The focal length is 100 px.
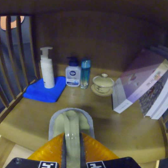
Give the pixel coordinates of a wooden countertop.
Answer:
(131,133)

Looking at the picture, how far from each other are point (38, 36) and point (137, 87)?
15.87 inches

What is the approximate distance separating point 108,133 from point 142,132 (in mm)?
112

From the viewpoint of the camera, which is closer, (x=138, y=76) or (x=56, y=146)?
(x=56, y=146)

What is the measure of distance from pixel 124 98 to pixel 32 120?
0.921 feet

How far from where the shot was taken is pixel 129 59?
0.36 m

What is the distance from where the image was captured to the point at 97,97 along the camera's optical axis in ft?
1.23

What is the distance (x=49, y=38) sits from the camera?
0.35 m

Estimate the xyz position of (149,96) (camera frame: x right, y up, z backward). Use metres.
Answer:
(0.226, -0.042, -0.302)

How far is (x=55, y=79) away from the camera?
1.419 ft

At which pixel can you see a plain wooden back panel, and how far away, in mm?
[96, 40], 334 mm

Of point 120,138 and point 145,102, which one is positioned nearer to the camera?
point 120,138

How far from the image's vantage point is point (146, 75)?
24.1cm

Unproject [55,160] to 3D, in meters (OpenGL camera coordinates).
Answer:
(-0.023, -0.077, -0.064)

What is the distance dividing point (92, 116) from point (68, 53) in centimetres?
27.0

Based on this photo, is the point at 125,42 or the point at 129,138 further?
the point at 125,42

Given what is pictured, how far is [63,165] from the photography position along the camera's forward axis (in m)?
0.06

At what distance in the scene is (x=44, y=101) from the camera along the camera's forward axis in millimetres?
331

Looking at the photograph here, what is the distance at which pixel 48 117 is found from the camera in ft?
0.90
